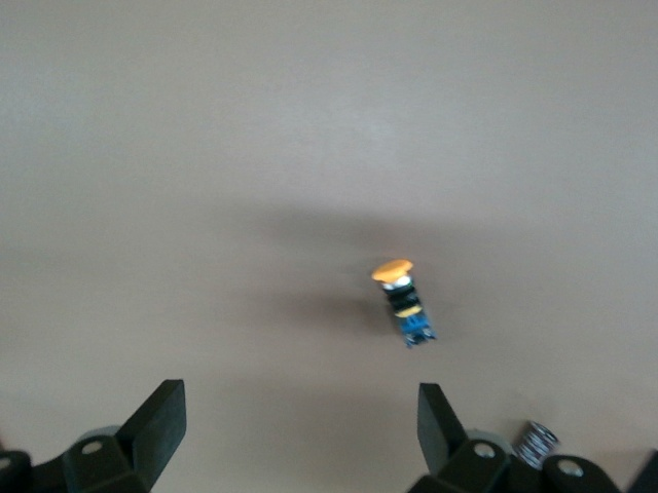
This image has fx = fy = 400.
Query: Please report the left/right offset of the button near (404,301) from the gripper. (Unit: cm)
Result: right 8.2 centimeters
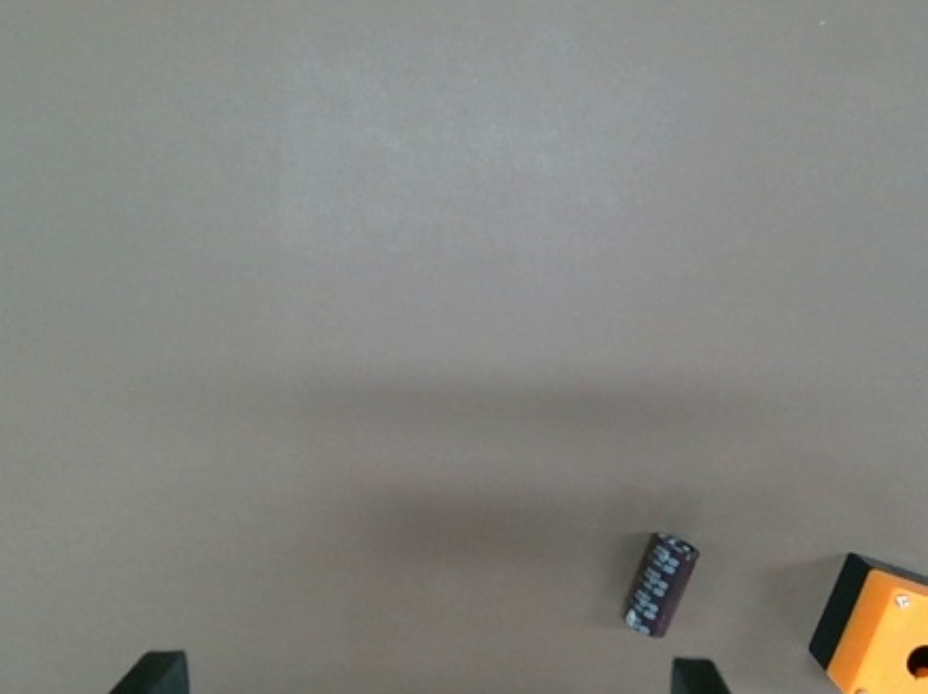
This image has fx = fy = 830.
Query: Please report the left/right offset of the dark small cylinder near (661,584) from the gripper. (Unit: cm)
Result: right 12.3 centimeters
